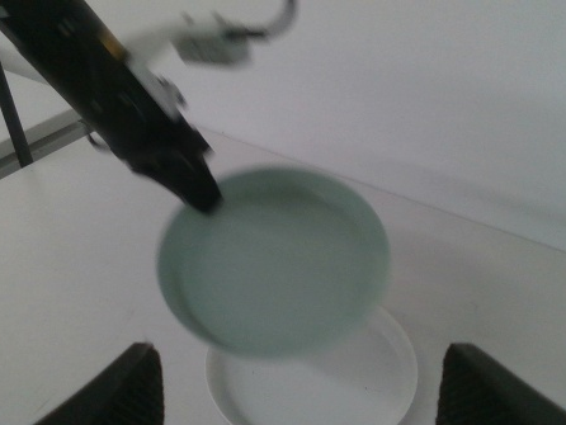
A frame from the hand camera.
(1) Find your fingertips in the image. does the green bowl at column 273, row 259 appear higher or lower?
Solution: Higher.
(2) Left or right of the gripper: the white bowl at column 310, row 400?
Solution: Right.
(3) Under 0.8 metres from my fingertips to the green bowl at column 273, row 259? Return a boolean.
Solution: True
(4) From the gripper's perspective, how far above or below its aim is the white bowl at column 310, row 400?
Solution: Down 0.232 metres.
